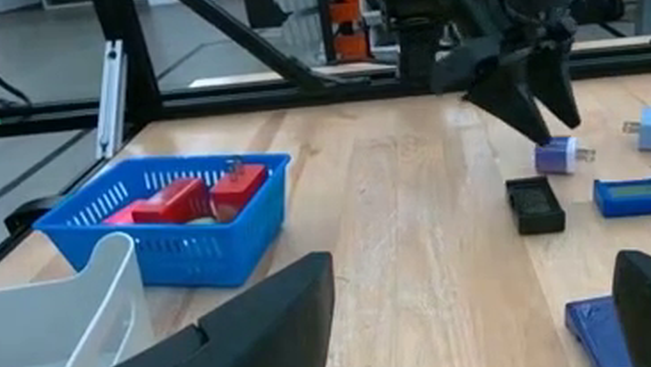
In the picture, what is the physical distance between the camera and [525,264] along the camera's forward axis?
1.227ft

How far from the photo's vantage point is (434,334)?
1.091ft

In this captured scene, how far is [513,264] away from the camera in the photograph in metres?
0.377

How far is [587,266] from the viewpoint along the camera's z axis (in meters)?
0.359

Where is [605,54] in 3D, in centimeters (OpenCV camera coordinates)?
(37.3, -17.2, 71.2)

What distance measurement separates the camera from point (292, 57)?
2.446 feet

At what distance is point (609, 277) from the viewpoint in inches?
13.61

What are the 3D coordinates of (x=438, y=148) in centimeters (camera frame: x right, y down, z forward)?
(11.5, -3.5, 56.8)

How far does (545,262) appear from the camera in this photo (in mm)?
372

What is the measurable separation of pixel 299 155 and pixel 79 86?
11.185ft

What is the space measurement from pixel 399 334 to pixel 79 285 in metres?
0.184

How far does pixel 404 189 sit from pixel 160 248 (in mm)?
206

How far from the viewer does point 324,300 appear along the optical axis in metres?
0.098

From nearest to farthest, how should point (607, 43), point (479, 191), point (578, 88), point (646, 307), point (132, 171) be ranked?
1. point (646, 307)
2. point (479, 191)
3. point (132, 171)
4. point (578, 88)
5. point (607, 43)

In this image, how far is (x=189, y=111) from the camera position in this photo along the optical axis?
779 millimetres

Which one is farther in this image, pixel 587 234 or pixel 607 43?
pixel 607 43

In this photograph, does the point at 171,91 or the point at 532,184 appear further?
the point at 171,91

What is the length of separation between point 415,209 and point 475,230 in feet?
0.198

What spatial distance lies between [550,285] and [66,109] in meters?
0.697

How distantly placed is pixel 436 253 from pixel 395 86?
0.361m

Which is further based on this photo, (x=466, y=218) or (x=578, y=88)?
(x=578, y=88)

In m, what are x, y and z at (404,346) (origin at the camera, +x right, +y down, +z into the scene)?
(0.047, 0.093, 0.329)

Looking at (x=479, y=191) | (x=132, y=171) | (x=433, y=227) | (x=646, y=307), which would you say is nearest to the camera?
(x=646, y=307)
